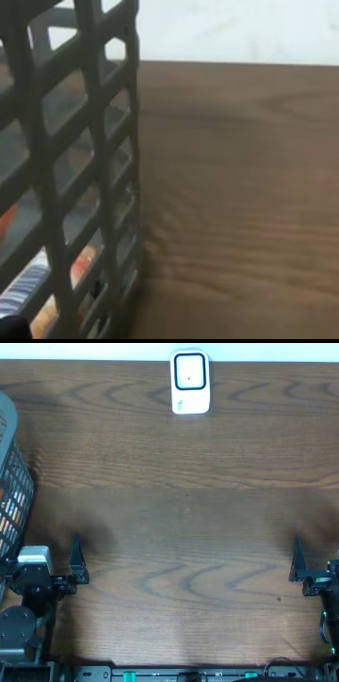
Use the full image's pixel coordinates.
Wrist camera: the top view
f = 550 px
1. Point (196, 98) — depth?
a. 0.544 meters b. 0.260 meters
a
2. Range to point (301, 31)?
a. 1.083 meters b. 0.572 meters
b
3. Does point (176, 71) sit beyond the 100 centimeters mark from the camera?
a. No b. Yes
a
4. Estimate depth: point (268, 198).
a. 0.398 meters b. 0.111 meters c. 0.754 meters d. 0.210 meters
a
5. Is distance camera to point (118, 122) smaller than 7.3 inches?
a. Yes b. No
b
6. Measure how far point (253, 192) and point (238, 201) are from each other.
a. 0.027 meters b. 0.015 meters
b
